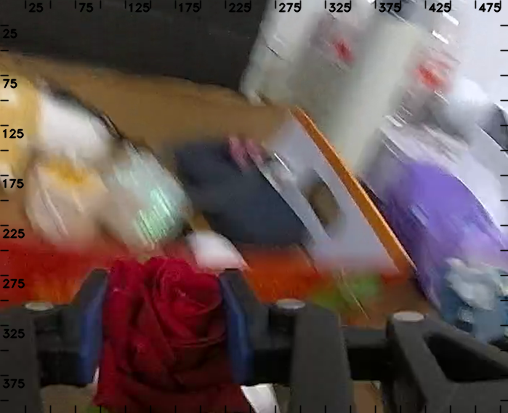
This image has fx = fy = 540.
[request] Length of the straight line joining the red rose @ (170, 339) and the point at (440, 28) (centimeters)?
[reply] 61.7 centimetres.
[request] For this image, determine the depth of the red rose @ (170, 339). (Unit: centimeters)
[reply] 12.9 centimetres.
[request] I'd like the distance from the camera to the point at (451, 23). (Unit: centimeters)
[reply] 62.6 centimetres.
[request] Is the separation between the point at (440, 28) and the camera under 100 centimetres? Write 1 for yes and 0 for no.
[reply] 1
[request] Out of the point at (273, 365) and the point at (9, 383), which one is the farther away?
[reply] The point at (273, 365).
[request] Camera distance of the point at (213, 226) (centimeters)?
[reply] 40.9 centimetres.
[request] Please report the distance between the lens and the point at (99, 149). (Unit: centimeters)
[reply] 41.0 centimetres.
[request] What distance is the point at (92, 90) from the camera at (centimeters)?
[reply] 43.6 centimetres.
